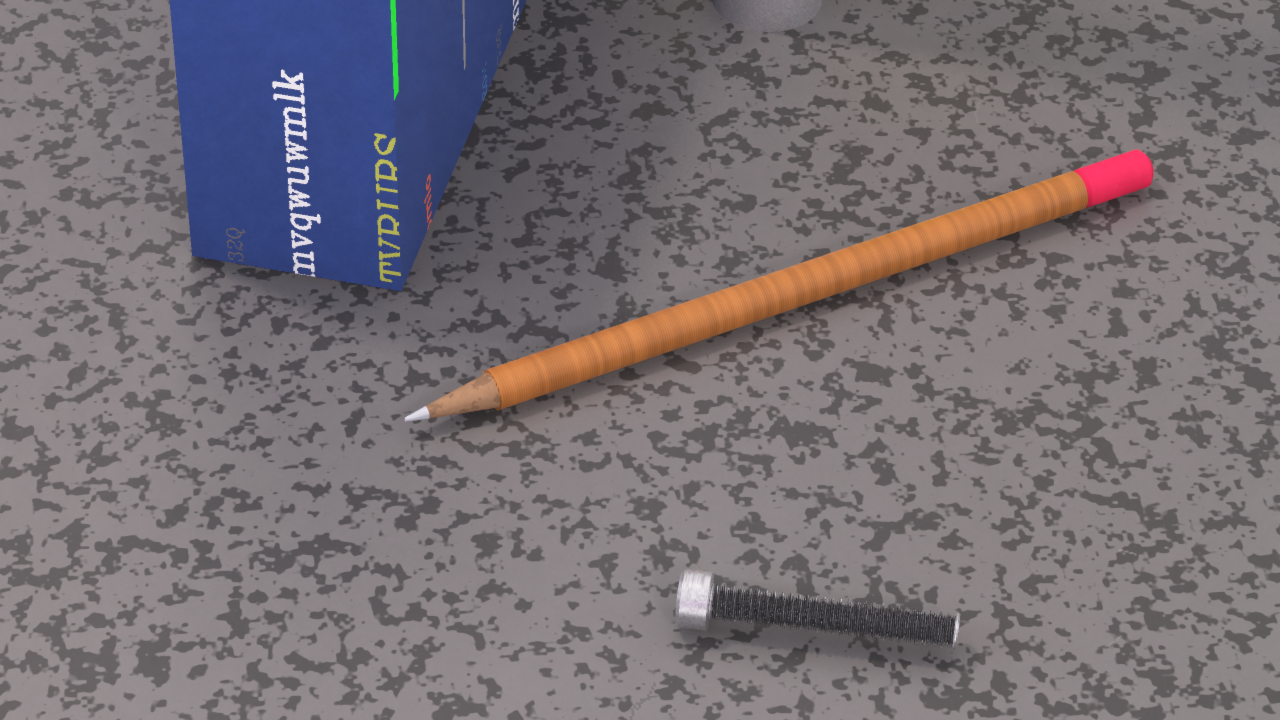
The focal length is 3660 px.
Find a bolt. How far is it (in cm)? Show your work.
Location: (800, 612)
Edge pixels: (677, 597), (957, 632)
Size in pixels = sqrt((957 - 677)**2 + (632 - 597)**2) = 282 px
True size ~ 4.4 cm
Depth = focal length * true size / size in pixels = 3660 * 4.4 / 282 = 57.1 cm
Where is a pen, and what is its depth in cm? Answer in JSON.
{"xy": [794, 286], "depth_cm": 62.8}
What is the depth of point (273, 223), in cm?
63.0
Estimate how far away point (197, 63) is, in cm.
61.0
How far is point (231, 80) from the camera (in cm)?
61.0
